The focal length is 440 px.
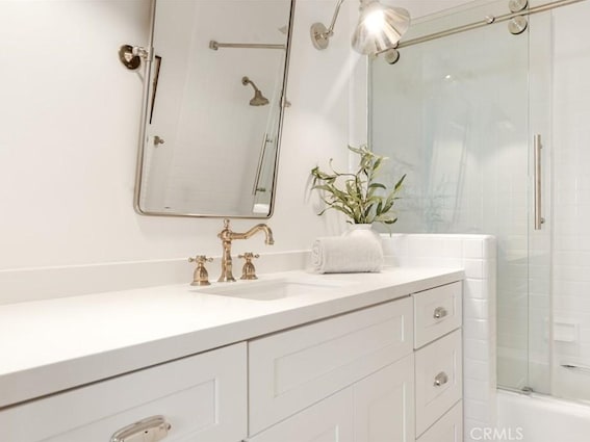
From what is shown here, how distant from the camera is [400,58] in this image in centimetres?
209

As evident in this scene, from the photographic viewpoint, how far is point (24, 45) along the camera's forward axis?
96cm

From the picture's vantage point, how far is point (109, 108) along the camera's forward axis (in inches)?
43.6

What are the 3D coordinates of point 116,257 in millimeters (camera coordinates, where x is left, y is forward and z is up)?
(455, 1124, -93)

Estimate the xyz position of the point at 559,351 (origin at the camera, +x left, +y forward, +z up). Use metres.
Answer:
(-1.25, 2.06, -0.61)

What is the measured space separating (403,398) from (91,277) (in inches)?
34.7

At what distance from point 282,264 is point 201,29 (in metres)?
0.83

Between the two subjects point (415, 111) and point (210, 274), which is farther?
point (415, 111)

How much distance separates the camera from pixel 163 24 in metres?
1.20

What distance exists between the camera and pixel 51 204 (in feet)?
3.28

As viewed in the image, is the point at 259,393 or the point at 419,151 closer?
the point at 259,393

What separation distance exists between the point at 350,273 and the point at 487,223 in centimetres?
69

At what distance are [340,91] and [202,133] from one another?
0.88m

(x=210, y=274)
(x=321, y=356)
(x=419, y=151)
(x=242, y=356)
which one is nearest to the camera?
(x=242, y=356)

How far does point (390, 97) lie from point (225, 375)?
5.64ft

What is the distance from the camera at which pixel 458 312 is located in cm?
162

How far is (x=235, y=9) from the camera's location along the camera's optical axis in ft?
4.65

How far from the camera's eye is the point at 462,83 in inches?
75.6

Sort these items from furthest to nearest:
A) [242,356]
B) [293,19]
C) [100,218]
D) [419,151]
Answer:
[419,151] → [293,19] → [100,218] → [242,356]

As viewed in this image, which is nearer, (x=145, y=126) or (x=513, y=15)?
(x=145, y=126)

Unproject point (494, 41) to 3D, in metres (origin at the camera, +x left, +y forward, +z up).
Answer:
(-0.85, 1.86, 0.76)

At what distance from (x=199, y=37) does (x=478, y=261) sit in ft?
4.08

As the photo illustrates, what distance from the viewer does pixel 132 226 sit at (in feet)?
3.82
